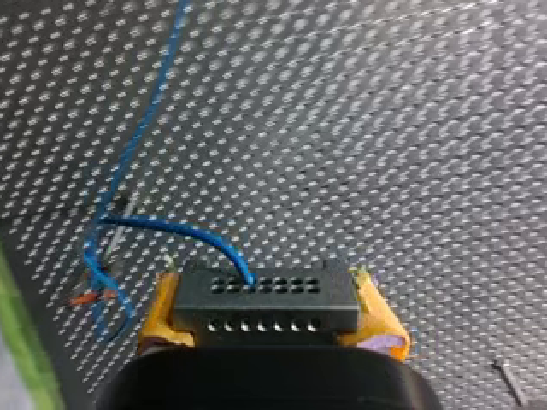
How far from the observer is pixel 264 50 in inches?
18.09

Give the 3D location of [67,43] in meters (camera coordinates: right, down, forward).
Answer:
(-0.180, -0.141, 0.451)

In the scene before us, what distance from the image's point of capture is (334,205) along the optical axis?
1.749ft

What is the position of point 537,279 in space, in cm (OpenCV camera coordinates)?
(29.3, 8.3, 58.3)

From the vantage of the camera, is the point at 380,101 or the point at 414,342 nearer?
the point at 380,101

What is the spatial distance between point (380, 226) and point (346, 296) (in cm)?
44.2

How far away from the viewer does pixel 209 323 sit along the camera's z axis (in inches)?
4.42

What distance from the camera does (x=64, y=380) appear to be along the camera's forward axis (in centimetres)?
63.8

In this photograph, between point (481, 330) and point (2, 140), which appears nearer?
point (2, 140)

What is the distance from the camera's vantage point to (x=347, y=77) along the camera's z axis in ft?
1.55

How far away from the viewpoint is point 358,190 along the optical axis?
526mm

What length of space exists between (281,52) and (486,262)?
0.32 m

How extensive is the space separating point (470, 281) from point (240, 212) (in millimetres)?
271

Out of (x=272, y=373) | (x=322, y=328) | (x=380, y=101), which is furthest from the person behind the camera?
(x=380, y=101)

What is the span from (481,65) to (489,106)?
41 mm

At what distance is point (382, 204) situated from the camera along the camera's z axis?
53.5 cm

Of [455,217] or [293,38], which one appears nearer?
[293,38]

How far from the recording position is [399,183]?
52.4 cm

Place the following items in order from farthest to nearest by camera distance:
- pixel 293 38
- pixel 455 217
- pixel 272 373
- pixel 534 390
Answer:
pixel 534 390, pixel 455 217, pixel 293 38, pixel 272 373

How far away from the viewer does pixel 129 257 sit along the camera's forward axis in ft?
1.82

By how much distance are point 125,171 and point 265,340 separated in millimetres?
426

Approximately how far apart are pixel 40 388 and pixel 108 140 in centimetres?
36.0

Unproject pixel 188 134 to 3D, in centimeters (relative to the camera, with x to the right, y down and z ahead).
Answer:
(-8.2, -6.8, 49.5)
